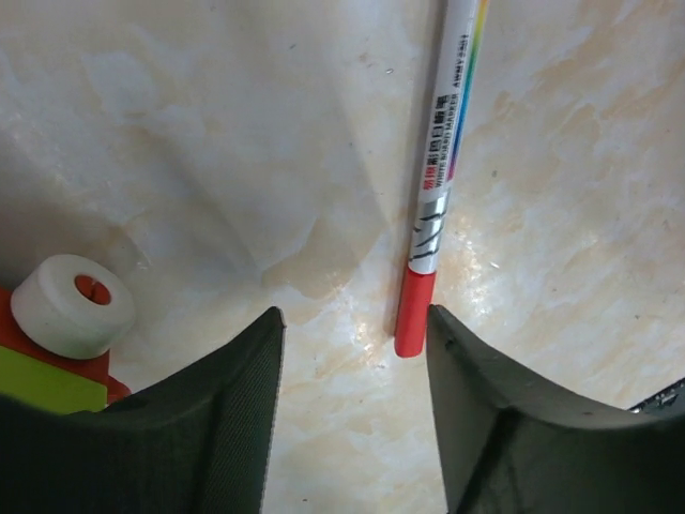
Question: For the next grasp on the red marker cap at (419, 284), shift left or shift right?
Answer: right

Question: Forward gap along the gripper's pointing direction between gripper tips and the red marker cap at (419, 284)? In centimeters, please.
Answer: ~2.1 centimeters

